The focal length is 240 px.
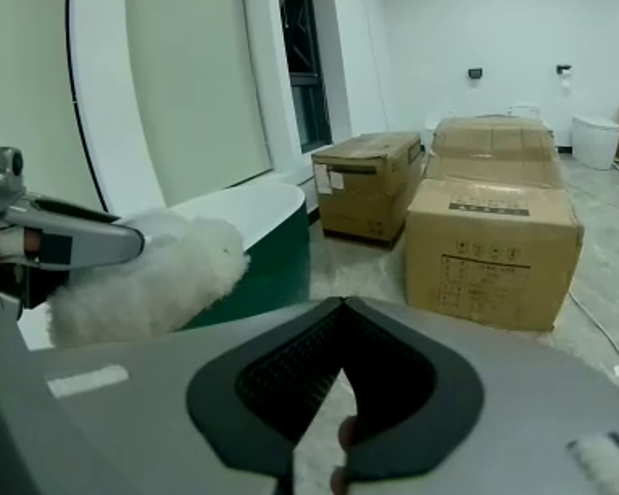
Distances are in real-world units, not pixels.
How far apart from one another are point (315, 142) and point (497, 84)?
2.214 m

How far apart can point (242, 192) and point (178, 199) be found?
349 mm

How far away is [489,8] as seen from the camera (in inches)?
53.99

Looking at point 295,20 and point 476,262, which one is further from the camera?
point 295,20

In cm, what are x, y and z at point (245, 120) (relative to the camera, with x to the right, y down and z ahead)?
(-39.1, -71.8, 128.7)

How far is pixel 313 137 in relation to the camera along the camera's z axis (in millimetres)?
2045

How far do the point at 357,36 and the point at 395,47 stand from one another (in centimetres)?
97.6

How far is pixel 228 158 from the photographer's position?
50.23 inches

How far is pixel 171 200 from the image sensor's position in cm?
109.8

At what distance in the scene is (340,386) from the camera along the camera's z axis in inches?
30.35

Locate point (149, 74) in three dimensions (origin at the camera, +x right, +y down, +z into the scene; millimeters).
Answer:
(-743, -698, 823)

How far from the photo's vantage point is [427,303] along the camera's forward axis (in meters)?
0.885

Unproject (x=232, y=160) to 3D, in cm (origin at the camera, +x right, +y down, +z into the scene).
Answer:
(-44.1, -47.1, 130.5)

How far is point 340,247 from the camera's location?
142.1cm

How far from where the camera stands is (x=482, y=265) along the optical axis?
653mm

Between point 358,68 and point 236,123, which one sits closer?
point 236,123

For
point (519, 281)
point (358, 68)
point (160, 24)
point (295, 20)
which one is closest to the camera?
point (519, 281)

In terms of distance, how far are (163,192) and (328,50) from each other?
166.9 cm

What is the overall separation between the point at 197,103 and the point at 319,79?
4.002 feet

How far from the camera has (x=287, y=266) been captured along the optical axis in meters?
0.747

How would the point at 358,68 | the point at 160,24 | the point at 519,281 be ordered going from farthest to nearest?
the point at 358,68 > the point at 160,24 > the point at 519,281

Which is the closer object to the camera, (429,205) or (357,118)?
(429,205)

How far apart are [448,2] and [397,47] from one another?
0.840 m
